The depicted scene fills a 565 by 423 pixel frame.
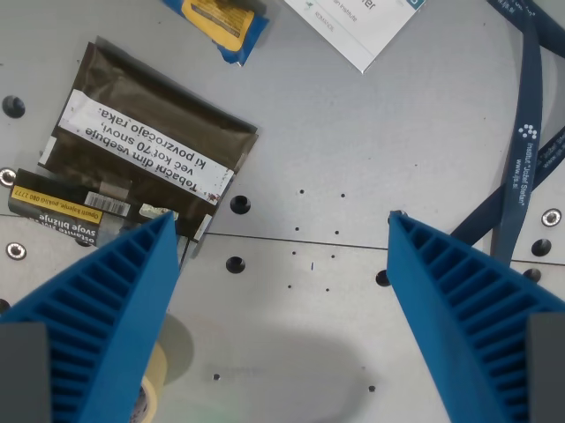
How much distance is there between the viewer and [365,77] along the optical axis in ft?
1.390

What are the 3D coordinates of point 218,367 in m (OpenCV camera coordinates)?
(-0.068, 0.153, 0.541)

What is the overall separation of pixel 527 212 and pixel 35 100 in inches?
16.65

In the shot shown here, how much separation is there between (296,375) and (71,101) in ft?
1.095

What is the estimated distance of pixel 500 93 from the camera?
0.429 metres

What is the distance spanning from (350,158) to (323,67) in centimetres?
7.8

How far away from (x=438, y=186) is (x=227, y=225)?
18.7cm

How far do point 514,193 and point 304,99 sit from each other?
0.195m

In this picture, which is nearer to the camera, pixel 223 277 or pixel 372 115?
pixel 372 115

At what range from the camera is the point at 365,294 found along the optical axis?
0.507 meters

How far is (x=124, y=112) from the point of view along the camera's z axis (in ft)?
1.402

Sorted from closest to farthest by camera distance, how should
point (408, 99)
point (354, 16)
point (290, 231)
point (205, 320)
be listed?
point (354, 16)
point (408, 99)
point (290, 231)
point (205, 320)

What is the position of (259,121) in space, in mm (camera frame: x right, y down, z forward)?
(-22, -79, 438)

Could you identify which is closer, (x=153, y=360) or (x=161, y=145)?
(x=161, y=145)

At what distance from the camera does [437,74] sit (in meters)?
0.423

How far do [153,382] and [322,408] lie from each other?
187mm

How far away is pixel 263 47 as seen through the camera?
413 mm

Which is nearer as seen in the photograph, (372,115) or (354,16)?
(354,16)

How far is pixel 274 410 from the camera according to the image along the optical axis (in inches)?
22.21

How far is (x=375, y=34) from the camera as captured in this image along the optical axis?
1.345 feet

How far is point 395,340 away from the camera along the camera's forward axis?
52.8cm

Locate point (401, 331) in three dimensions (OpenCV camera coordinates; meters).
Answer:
(0.113, 0.113, 0.524)

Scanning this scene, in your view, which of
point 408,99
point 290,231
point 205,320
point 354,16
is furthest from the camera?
point 205,320
